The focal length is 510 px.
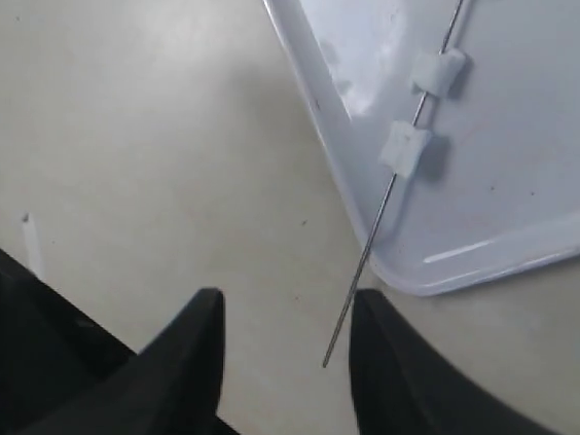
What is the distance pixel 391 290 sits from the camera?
28.9cm

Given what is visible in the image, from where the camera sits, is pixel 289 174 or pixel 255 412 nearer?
pixel 289 174

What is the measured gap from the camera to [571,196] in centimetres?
23.5

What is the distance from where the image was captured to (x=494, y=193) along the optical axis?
0.828ft

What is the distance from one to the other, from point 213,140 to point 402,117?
0.444 feet

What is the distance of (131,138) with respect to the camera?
38.9cm

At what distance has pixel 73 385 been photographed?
1.556ft

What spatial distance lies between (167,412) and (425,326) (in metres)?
0.232

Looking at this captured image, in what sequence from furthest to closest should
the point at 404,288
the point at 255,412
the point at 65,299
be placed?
the point at 65,299 > the point at 255,412 > the point at 404,288

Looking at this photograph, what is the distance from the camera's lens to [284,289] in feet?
1.076

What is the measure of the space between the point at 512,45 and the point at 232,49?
0.565 feet

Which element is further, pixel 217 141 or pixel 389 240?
pixel 217 141

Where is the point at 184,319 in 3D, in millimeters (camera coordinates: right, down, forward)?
(-20, 20, 100)

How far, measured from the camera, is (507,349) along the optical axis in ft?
0.850

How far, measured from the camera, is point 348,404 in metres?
0.313

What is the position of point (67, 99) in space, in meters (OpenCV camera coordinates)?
(-0.188, -0.100, 0.426)

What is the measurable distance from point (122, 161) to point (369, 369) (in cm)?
33.8

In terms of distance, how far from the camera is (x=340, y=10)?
11.28 inches

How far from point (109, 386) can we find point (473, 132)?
224 mm

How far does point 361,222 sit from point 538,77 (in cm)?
11.4

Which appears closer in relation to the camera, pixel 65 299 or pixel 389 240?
pixel 389 240

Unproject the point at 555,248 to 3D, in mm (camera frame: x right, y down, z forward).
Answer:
(124, 14, 240)

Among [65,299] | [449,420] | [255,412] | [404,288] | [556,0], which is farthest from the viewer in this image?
[65,299]
